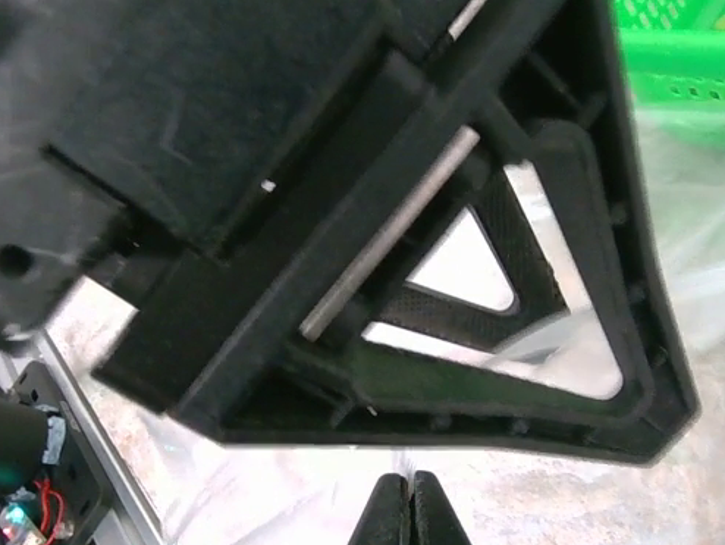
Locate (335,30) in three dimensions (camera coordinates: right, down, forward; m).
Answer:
(-0.002, -0.020, 0.048)

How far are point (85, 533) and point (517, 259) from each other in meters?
0.358

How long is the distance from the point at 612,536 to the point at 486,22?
0.666ft

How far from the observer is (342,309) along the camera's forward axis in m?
0.065

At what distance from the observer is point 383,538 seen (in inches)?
2.70

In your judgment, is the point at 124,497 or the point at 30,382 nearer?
the point at 124,497

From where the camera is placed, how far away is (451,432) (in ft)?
0.255

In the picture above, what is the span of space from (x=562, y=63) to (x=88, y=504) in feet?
1.327

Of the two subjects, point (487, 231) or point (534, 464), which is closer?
point (487, 231)

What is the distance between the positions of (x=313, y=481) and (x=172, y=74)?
0.270 metres

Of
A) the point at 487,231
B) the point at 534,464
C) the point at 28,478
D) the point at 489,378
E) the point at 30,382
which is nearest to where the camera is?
the point at 489,378

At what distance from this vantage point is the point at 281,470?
0.303 m

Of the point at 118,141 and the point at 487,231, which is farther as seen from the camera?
the point at 487,231

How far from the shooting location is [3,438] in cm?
39.0

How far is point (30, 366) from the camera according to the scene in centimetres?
49.8

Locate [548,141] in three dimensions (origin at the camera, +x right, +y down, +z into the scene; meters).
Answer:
(0.020, -0.014, 0.061)

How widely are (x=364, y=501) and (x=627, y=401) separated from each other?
7.81 inches

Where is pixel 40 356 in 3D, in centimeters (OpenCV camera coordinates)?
(-28.1, 7.4, 51.3)

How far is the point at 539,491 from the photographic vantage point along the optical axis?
0.222m

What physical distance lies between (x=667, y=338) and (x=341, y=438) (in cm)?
5.4

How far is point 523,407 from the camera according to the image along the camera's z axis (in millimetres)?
82

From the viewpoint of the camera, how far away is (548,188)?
0.073 metres

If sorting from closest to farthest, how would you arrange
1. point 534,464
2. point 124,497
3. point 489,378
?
point 489,378
point 534,464
point 124,497
